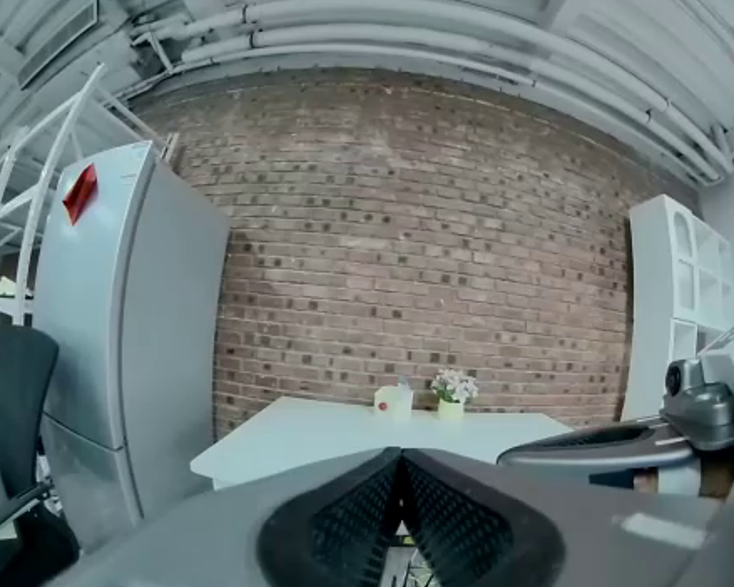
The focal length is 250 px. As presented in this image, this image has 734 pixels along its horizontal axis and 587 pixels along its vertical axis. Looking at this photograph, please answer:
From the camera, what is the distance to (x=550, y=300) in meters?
1.008

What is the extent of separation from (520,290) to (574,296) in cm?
31.8

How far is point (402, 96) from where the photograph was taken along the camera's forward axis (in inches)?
45.78

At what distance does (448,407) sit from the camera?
836mm

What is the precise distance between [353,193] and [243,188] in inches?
20.66

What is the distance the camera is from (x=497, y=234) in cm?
105.3

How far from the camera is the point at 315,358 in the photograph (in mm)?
1019

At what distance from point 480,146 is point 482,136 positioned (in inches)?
2.76

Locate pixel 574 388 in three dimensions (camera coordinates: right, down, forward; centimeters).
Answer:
(101.9, 44.8, 94.6)

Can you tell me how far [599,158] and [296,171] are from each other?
5.639 ft

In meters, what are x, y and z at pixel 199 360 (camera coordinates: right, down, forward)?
(-0.658, 0.242, 0.883)

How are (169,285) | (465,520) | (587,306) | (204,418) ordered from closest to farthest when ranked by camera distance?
(465,520) < (169,285) < (204,418) < (587,306)

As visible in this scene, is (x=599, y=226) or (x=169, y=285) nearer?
(x=169, y=285)

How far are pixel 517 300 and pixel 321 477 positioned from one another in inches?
45.85

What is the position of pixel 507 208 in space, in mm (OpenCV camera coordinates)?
(645, -418, 1068)

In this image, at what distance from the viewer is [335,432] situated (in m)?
0.702

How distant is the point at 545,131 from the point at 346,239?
1.282 m

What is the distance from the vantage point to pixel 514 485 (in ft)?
0.179

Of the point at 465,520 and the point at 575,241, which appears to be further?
the point at 575,241

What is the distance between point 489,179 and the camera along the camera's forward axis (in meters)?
1.088

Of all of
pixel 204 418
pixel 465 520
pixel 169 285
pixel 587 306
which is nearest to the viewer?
pixel 465 520

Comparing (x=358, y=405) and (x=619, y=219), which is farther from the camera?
(x=619, y=219)

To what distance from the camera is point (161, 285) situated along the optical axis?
67.6cm
